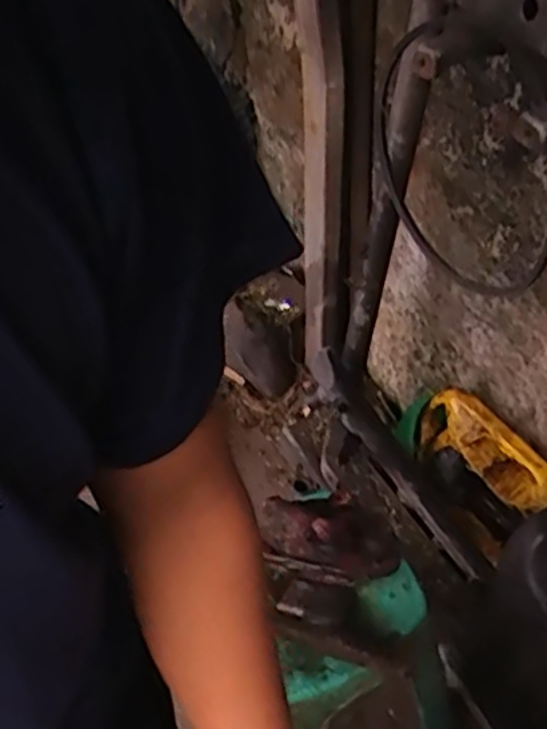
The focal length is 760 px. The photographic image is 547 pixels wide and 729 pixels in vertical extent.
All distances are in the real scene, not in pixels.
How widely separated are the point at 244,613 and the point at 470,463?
85.1 cm

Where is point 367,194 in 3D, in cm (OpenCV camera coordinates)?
(15.7, -28.2, 125.6)

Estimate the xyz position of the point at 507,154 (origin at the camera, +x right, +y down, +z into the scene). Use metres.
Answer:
(0.300, -0.269, 0.959)

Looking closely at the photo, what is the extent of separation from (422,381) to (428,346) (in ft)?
0.34

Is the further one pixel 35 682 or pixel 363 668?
pixel 363 668

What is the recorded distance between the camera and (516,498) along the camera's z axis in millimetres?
1143

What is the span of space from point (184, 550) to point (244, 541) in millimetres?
35

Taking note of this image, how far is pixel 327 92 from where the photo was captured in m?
1.17

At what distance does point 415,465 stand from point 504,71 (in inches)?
25.81

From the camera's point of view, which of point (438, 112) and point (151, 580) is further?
point (438, 112)

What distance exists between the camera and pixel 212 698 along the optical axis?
44.0cm

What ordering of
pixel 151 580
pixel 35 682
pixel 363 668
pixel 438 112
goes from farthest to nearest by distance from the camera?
pixel 438 112, pixel 363 668, pixel 151 580, pixel 35 682

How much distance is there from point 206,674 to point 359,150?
0.98m

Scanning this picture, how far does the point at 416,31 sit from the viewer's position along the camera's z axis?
0.88 meters

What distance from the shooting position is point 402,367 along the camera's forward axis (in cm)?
149.6

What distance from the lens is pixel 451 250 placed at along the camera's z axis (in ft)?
3.83

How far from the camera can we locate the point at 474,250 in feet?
3.67

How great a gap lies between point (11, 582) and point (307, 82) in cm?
105.7

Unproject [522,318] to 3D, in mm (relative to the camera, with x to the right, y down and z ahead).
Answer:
(367, -68, 1100)

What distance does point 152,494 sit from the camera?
41.4 centimetres

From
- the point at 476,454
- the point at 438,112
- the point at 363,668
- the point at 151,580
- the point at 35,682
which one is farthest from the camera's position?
the point at 476,454

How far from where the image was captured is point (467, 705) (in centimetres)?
111.3

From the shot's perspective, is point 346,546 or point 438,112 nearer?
point 346,546
